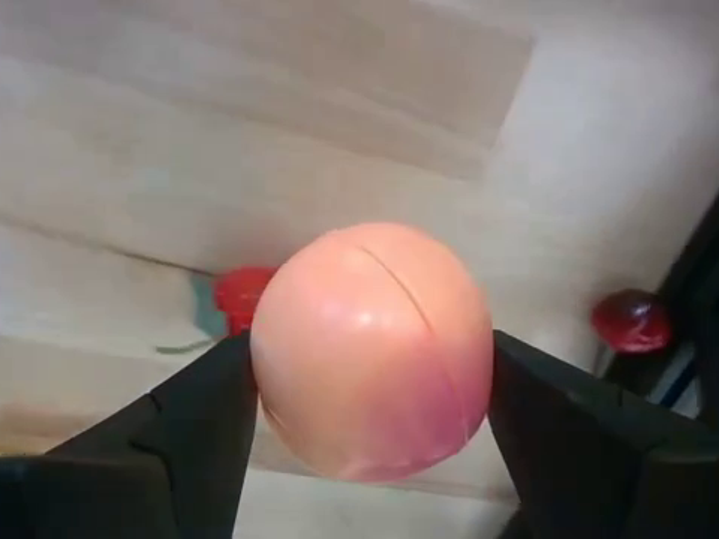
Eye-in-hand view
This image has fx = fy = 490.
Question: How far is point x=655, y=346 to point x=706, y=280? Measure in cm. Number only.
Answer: 3

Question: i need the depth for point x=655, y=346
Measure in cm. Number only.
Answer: 17

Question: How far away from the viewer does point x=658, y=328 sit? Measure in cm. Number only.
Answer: 17

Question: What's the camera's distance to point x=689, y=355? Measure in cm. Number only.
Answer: 17

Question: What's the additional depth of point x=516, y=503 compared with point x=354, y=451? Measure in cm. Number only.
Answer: 14

